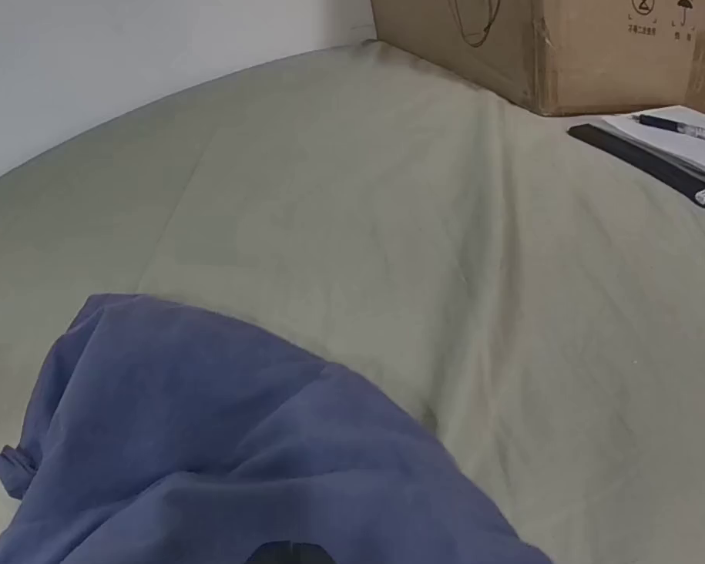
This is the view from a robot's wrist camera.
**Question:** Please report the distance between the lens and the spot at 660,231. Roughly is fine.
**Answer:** 27 cm

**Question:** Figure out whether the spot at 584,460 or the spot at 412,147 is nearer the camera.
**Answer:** The spot at 584,460

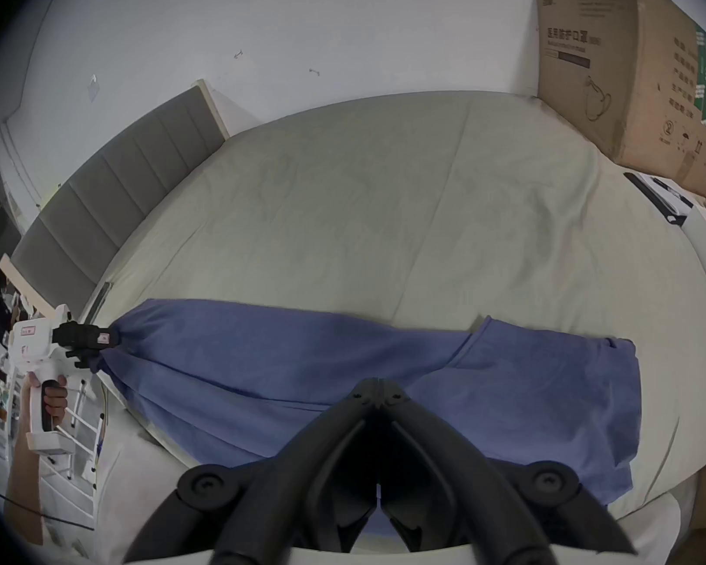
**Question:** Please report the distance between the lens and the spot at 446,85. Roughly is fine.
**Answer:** 73 cm

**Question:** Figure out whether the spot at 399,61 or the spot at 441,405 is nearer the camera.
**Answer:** The spot at 441,405

